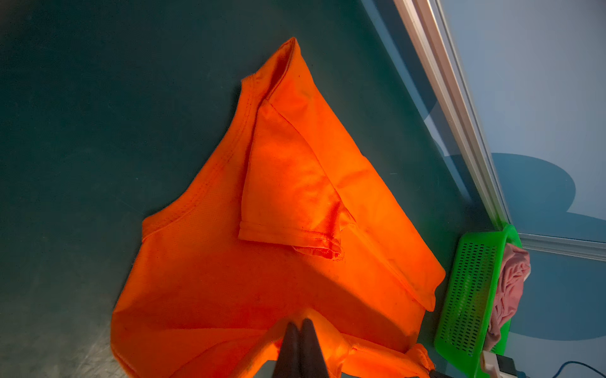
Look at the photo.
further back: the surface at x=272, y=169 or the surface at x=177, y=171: The surface at x=272, y=169
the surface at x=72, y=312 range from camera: 0.148 m
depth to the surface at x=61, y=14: 0.135 m
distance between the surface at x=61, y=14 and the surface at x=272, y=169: 0.171 m
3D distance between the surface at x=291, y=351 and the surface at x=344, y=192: 0.231 m
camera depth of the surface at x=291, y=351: 0.072 m
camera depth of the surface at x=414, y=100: 0.390 m
